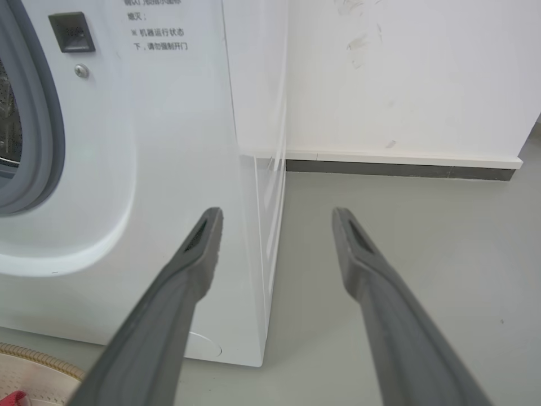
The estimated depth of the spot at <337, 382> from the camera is 44 cm.
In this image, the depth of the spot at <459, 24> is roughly 59 cm.
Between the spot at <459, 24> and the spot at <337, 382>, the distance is 76 cm.
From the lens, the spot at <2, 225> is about 31 cm away.
